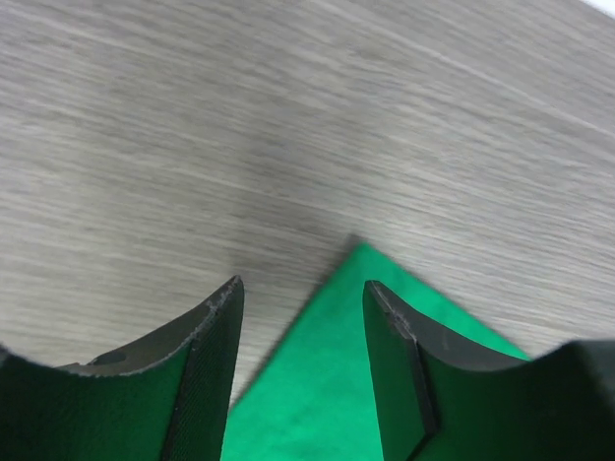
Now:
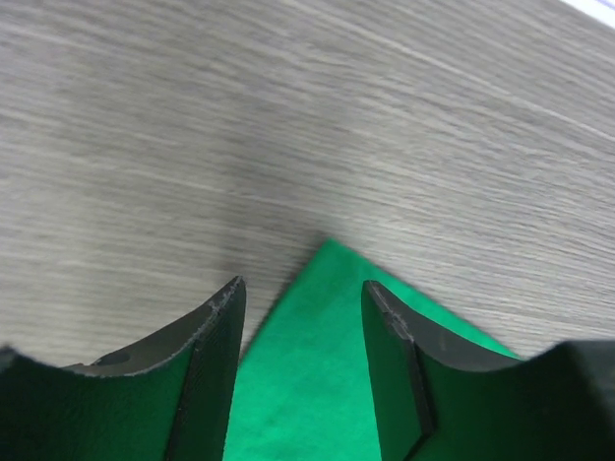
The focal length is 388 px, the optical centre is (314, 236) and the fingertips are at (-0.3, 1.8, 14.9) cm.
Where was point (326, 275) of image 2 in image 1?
[357, 278]
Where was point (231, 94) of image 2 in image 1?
[272, 97]
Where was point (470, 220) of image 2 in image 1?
[503, 229]
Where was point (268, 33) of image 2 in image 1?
[311, 40]
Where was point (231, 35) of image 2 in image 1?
[276, 41]
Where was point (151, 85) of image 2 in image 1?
[198, 87]
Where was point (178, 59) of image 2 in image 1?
[225, 63]
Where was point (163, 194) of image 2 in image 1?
[204, 193]
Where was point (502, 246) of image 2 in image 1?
[533, 257]
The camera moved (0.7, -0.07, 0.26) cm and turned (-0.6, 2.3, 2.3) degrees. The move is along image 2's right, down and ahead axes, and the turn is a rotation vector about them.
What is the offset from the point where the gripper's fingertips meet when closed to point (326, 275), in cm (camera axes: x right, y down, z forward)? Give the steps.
Same point in image 1: (357, 278)
Lens distortion: small
Corrected for the turn = (357, 278) rotated by (0.6, -2.3, -2.3) degrees = (343, 272)
Shift in x = 343 - 326 = 17 px
Pixels from centre = 343 - 314 = 29 px
Depth = (focal length × move right - pixels from centre × move ahead) / shift = (388 × 0.7 - 29 × 0.26) / 17 = (271.6 - 7.54) / 17 = 264.06 / 17 = 15.5 cm
Right of the camera = (x - centre x) × depth / focal length = (326 - 314) × 15.5 / 388 = 0.5 cm
Down from the camera = (y - centre y) × depth / focal length = (275 - 236) × 15.5 / 388 = 1.6 cm
Offset = (right, down, depth) - fingertips = (0.5, 1.6, 15.5) - (-0.3, 1.8, 14.9) = (0.8, -0.2, 0.6) cm
Between the fingers? maybe
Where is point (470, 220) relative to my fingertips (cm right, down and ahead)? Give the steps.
Same point in image 1: (503, 229)
Lens distortion: small
Corrected for the turn = (503, 229) rotated by (0.6, -2.3, -2.3) degrees = (484, 218)
Shift in x = 484 - 470 = 14 px
Pixels from centre = 484 - 314 = 170 px
Depth = (focal length × move right - pixels from centre × move ahead) / shift = (388 × 0.7 - 170 × 0.26) / 14 = (271.6 - 44.2) / 14 = 227.4 / 14 = 16.2 cm
Right of the camera = (x - centre x) × depth / focal length = (470 - 314) × 16.2 / 388 = 6.5 cm
Down from the camera = (y - centre y) × depth / focal length = (220 - 236) × 16.2 / 388 = -0.7 cm
Offset = (right, down, depth) - fingertips = (6.5, -0.7, 16.2) - (-0.3, 1.8, 14.9) = (6.8, -2.5, 1.3) cm
Between the fingers? no
